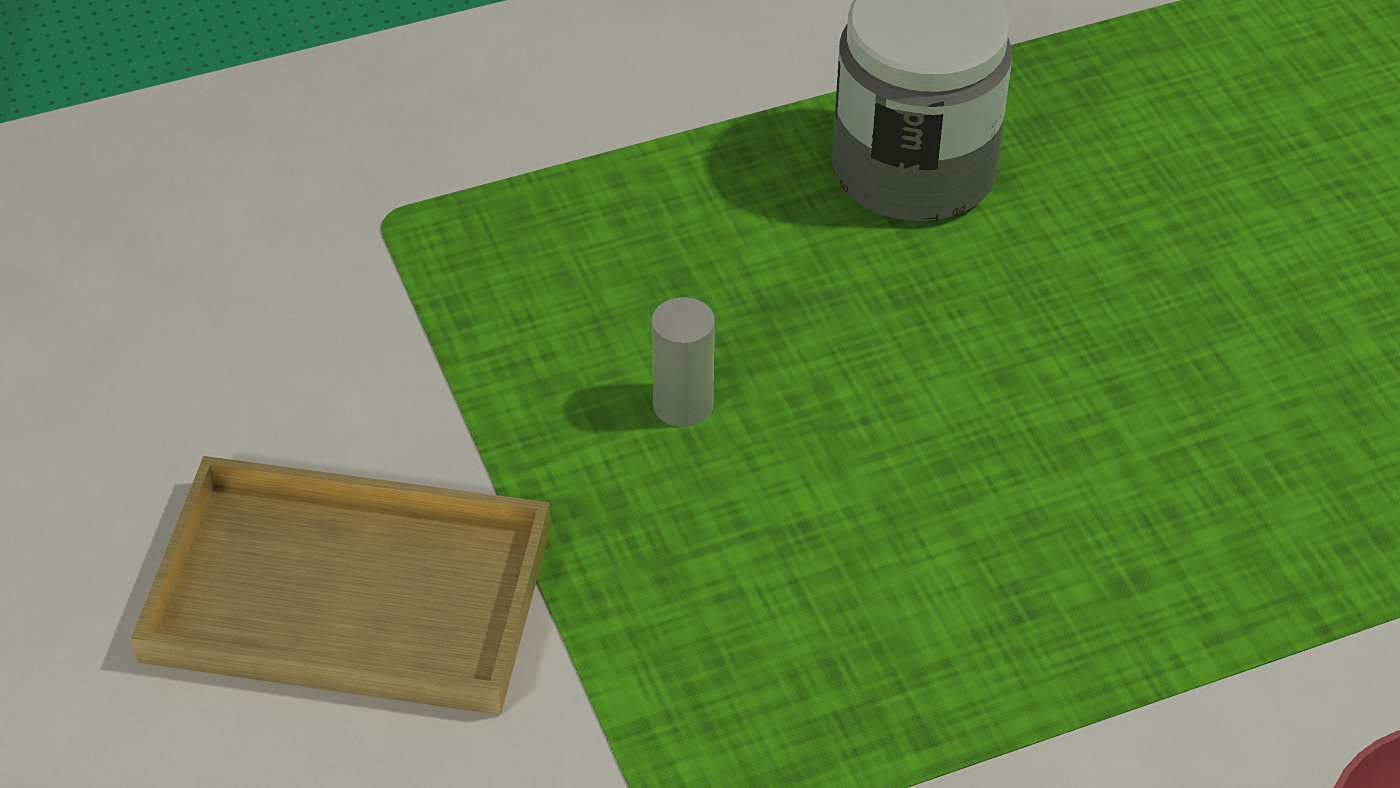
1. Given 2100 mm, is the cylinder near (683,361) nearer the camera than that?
Yes
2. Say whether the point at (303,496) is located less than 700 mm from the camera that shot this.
No
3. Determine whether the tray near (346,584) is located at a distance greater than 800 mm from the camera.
Yes
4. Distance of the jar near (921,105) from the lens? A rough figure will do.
About 1210 mm from the camera.
